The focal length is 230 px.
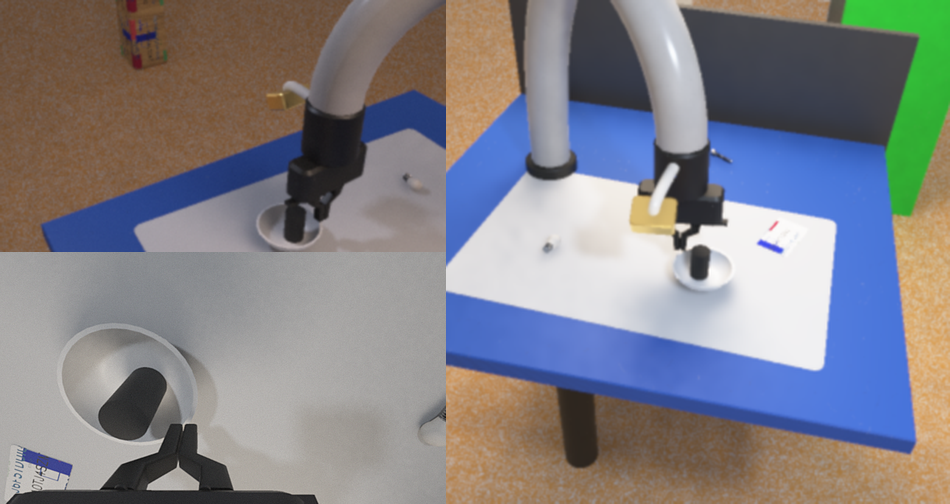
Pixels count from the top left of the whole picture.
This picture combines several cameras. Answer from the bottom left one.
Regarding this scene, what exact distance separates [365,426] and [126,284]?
209 mm

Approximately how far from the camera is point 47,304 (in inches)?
5.90

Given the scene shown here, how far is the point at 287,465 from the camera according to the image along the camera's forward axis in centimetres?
21.0

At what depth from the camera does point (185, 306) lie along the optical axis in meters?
0.149

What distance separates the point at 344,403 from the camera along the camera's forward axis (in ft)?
0.589

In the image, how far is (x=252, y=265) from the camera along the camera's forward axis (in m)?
0.138

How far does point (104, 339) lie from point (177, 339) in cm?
4.6

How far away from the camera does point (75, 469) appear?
0.217 m

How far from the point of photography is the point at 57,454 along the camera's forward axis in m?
0.208

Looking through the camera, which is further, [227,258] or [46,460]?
[46,460]

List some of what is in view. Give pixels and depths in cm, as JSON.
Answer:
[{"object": "card", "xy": [34, 471], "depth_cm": 21.8}, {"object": "bowl", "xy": [110, 365], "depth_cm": 16.4}, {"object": "cylinder", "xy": [133, 405], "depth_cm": 12.5}, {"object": "bulb", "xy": [435, 431], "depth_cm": 17.3}]

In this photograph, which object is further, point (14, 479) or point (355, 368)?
point (14, 479)

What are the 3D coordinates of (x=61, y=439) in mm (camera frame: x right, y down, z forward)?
(-142, 54, 201)

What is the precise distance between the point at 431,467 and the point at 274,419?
157 mm

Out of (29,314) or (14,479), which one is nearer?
(29,314)

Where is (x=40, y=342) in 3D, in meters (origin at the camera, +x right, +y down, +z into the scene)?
(-0.129, -0.025, 0.161)

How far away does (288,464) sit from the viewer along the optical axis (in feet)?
0.686

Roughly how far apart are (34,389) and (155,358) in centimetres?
10.4
